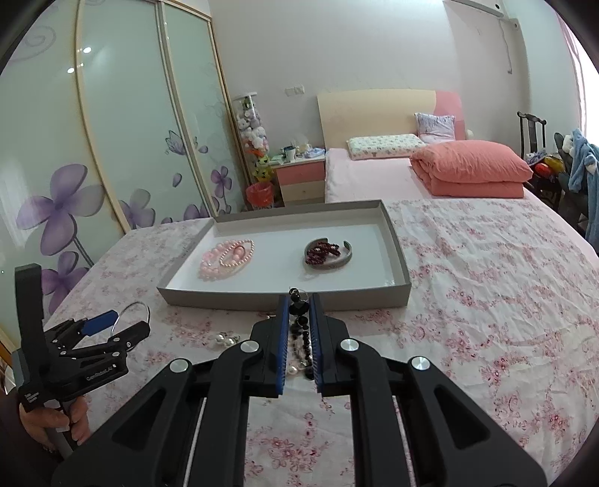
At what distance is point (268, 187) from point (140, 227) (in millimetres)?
1225

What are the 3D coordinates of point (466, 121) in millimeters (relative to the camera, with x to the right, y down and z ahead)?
(1744, -1268, 1688)

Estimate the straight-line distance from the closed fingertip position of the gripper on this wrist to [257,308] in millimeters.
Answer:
143

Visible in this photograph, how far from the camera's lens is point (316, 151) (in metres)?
2.022

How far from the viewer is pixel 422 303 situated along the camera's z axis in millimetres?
224

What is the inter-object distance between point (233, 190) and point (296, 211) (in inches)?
73.02

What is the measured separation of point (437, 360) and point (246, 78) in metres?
2.484

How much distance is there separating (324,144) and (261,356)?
2.298 meters

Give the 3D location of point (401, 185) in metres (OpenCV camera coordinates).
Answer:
(0.583, -0.325, 1.202)

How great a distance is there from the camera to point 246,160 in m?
2.228

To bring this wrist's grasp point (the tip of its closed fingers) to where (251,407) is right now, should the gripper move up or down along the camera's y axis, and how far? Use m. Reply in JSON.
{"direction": "down", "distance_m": 0.109}

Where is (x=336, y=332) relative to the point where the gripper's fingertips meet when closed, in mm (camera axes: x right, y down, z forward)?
(14, 0, -40)

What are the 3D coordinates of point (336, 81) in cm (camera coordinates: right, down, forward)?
(35.1, -151.4, 175.8)

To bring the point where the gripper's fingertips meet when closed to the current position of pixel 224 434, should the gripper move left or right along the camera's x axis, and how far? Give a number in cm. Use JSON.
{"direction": "left", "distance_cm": 2.0}

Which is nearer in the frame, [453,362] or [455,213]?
[453,362]

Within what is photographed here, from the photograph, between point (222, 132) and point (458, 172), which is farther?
point (222, 132)

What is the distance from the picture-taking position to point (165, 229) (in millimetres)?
541

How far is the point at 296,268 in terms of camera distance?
316 millimetres

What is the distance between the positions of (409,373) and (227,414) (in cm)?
5.8

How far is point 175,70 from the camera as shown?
112.1cm

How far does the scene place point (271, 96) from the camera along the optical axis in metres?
1.915

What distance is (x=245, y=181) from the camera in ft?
7.718

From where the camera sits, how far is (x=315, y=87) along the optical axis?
1823 millimetres

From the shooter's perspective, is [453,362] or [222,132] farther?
[222,132]

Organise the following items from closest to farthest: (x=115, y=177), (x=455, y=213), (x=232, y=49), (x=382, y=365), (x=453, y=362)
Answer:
(x=382, y=365)
(x=453, y=362)
(x=455, y=213)
(x=115, y=177)
(x=232, y=49)

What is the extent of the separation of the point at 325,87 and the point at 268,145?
2.728 ft

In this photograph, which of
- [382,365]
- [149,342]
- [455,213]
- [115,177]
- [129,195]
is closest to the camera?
[382,365]
